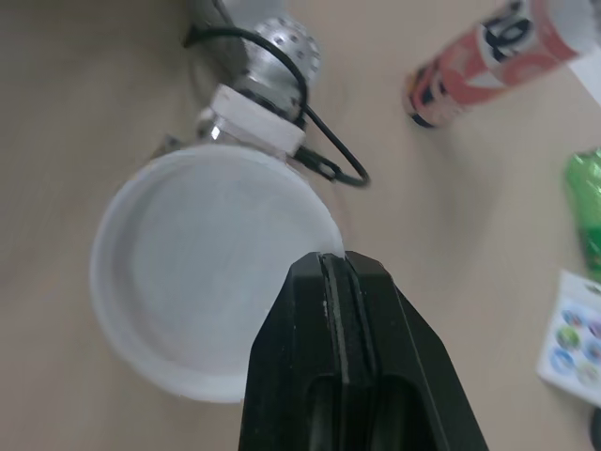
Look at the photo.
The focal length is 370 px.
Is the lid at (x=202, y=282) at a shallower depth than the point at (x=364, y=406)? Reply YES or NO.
NO.

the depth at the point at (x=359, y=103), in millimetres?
343 mm.

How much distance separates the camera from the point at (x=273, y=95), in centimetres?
23.0 cm.

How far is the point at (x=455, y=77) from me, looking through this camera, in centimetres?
31.4 cm.

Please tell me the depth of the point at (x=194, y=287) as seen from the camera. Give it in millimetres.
108 mm.

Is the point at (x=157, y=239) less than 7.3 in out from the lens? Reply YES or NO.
YES.

